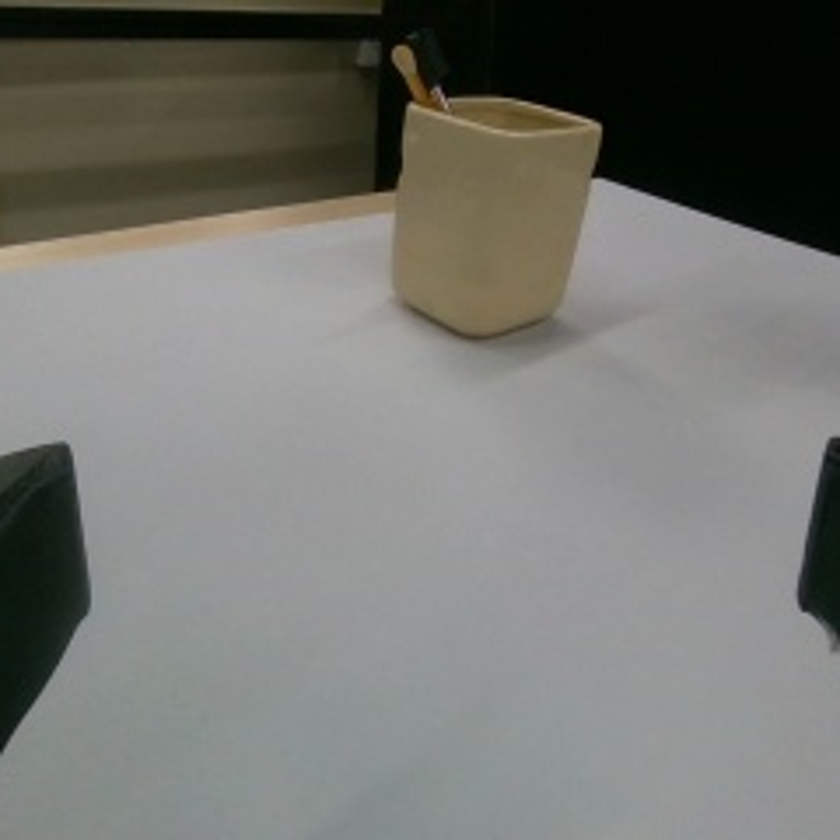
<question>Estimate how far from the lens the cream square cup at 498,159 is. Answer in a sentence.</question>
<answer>I'd estimate 35.9 centimeters.</answer>
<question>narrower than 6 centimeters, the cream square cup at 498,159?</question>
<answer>No.</answer>
